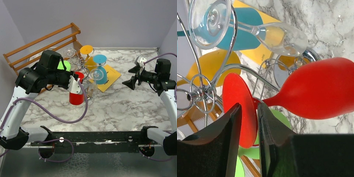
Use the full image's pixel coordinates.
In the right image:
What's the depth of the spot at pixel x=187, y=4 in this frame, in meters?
~0.735 m.
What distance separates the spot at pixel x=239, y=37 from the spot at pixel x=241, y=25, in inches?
~3.0 in.
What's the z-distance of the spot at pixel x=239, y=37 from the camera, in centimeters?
~29.0 cm.
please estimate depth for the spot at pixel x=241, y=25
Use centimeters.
~21.7 cm.
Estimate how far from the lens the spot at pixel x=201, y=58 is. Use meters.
~0.348 m.
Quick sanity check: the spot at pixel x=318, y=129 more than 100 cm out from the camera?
No.
